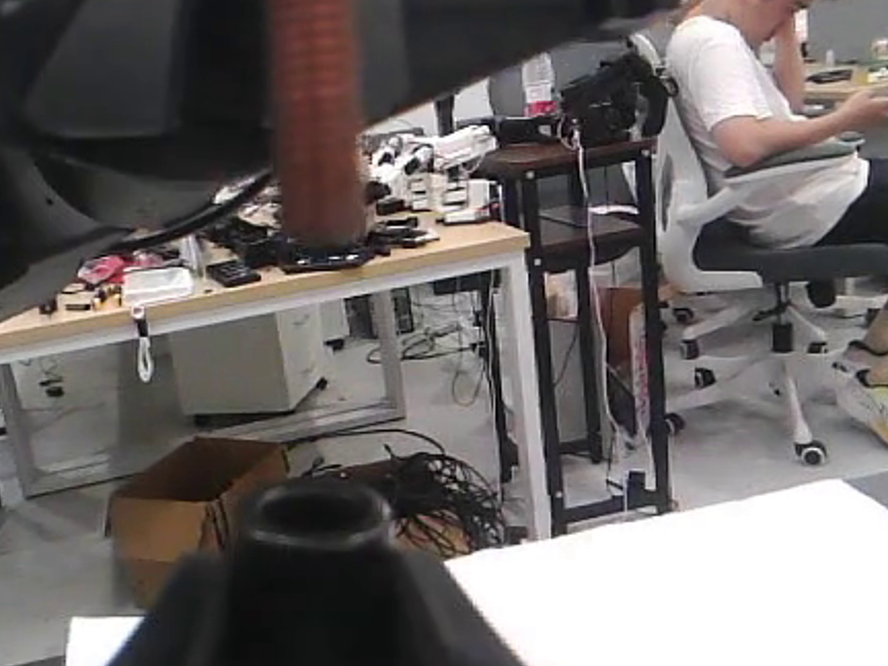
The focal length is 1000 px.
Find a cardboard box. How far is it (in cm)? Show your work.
Location: (171, 510)
Opposite edges: (119, 560), (265, 442)
Size in the image = sqrt((265 - 119)^2 + (560 - 442)^2) = 188 px
Real size: about 45.7 cm
Distance from the camera = focal length * real size / size in the image = 1000 * 45.7 / 188 = 243.1 cm
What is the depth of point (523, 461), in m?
2.13
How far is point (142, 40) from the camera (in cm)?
14.1
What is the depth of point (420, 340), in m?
3.66
